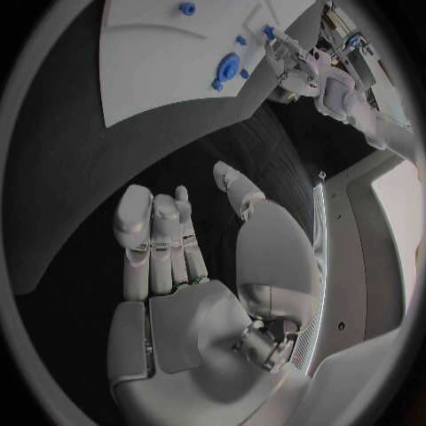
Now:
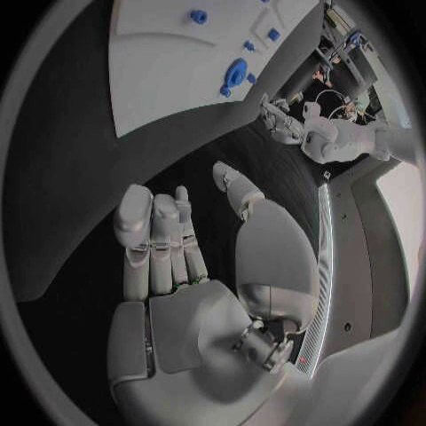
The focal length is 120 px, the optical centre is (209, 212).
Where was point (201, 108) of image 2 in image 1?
[193, 102]
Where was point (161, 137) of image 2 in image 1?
[151, 129]
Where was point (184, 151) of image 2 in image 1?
[176, 145]
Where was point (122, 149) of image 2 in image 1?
[112, 140]
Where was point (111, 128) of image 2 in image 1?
[100, 118]
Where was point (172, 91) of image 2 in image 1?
[161, 83]
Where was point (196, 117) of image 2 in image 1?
[187, 110]
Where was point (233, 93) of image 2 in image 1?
[226, 88]
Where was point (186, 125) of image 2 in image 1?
[177, 118]
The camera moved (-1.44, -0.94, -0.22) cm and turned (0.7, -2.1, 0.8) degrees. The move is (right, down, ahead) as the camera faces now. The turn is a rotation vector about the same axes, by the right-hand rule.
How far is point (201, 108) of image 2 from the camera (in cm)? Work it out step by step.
In image 1: (193, 102)
Lens distortion: too large to triangulate
Estimated depth ≈ 24.0 cm
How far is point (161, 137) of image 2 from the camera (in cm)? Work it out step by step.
In image 1: (151, 129)
Lens distortion: too large to triangulate
Estimated depth ≈ 21.7 cm
